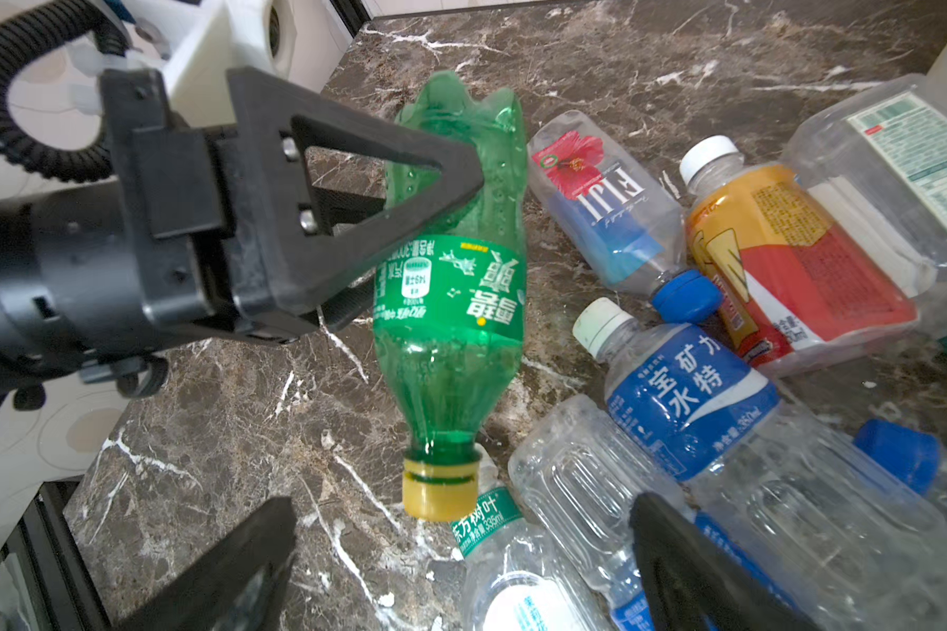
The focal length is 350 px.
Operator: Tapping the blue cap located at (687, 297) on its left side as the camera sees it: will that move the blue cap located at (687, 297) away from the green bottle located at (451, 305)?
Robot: yes
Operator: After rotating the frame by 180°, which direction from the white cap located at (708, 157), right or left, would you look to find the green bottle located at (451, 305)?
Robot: right
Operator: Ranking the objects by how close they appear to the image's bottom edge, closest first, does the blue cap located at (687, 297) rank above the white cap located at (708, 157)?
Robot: yes
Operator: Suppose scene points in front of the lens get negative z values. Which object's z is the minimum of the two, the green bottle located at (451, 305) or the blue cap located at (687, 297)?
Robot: the blue cap
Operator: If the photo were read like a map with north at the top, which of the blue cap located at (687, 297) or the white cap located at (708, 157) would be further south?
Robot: the blue cap
